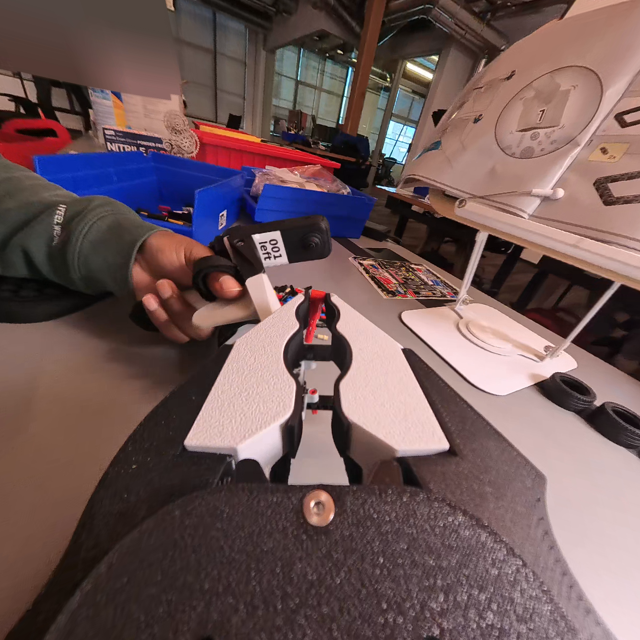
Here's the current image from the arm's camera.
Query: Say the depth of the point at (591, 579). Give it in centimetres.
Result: 16.9
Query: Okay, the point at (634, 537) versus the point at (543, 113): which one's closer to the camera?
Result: point at (634, 537)
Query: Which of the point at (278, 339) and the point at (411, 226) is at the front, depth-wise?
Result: point at (278, 339)
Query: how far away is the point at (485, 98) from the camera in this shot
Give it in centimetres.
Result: 33.0
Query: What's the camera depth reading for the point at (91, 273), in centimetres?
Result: 24.6
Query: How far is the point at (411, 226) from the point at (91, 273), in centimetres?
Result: 342.9
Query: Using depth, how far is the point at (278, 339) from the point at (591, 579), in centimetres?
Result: 25.4
